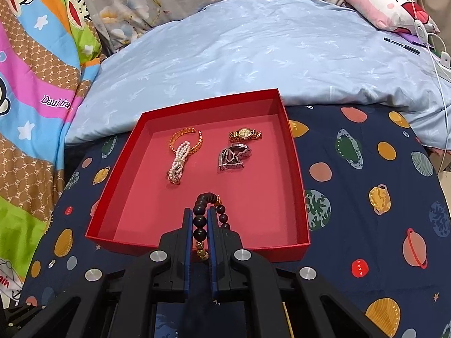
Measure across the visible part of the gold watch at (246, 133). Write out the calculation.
True size ≈ 4.9 cm
Edge pixels: (228, 136), (260, 132)
Size in pixels = √((260 − 228)² + (136 − 132)²) = 32 px
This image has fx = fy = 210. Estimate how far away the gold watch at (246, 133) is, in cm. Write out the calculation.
Distance from the camera = focal length × true size ÷ size in pixels = 210 × 4.9 ÷ 32 = 32.2 cm
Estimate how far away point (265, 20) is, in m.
0.630
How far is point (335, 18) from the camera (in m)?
0.550
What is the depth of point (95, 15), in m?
0.758
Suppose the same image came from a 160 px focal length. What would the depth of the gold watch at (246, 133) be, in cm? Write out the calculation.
Distance from the camera = focal length × true size ÷ size in pixels = 160 × 4.9 ÷ 32 = 24.5 cm
